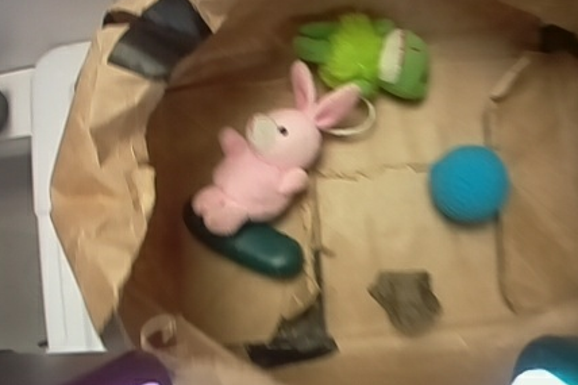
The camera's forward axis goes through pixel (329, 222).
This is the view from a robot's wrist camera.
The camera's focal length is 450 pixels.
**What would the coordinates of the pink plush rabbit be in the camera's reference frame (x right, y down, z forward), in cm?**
(-3.1, -3.5, 22.6)

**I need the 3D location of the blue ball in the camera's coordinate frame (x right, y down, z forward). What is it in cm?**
(6.9, -1.8, 22.1)

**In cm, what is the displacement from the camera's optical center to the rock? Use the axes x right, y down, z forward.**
(3.9, 3.9, 23.0)

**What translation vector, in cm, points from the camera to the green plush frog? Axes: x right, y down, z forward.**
(1.7, -9.0, 23.9)

